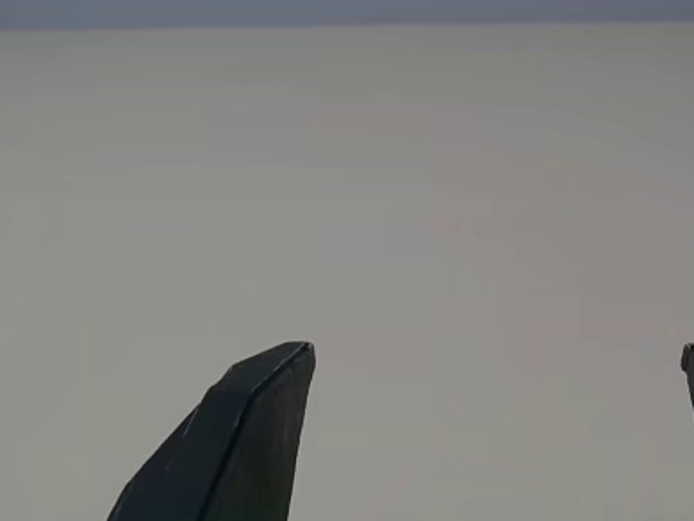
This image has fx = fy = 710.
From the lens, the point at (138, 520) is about 7.7 cm away.
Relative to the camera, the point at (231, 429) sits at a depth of 9.0 cm.
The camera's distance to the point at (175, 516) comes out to 7.8 cm.
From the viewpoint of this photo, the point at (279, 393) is 10.3 cm away.
